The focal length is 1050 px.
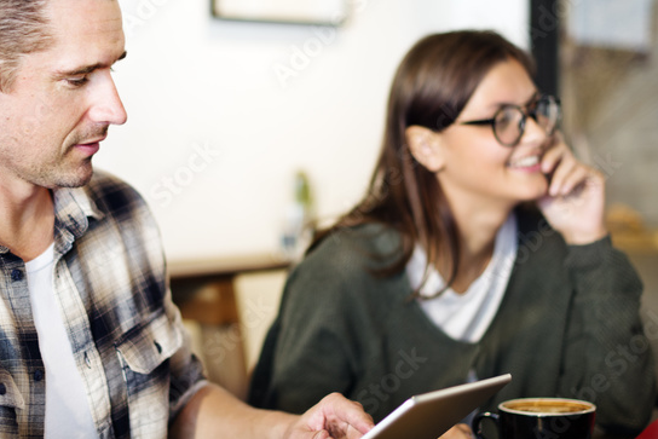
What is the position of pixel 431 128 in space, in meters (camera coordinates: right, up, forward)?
(0.21, 0.19, 2.19)

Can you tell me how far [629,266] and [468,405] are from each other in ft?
3.25

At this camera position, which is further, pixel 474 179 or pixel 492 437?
pixel 474 179

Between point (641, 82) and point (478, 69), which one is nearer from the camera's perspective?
point (478, 69)

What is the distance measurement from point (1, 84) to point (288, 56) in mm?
2143

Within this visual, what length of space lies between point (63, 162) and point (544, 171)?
1122 mm

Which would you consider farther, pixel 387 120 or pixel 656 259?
pixel 656 259

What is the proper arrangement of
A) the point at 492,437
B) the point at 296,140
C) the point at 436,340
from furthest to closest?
the point at 296,140
the point at 436,340
the point at 492,437

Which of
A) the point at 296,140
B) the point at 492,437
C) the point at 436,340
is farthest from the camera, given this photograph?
the point at 296,140

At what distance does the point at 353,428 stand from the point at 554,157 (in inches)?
40.0

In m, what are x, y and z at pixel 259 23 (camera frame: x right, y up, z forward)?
(-0.23, 0.63, 3.37)

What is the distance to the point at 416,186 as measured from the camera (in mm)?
2223

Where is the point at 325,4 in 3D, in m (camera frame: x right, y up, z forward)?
(-0.01, 0.74, 3.60)

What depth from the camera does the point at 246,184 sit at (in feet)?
10.9

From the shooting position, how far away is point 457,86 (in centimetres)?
217

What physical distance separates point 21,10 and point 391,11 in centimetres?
260

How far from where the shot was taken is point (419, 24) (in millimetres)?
3979

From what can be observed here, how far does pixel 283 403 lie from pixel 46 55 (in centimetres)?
80

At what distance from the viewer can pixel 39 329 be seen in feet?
4.71

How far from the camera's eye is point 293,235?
11.1 ft

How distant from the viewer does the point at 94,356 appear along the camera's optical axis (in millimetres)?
1467

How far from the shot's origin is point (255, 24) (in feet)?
11.0

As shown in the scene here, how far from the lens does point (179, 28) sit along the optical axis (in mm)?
3120
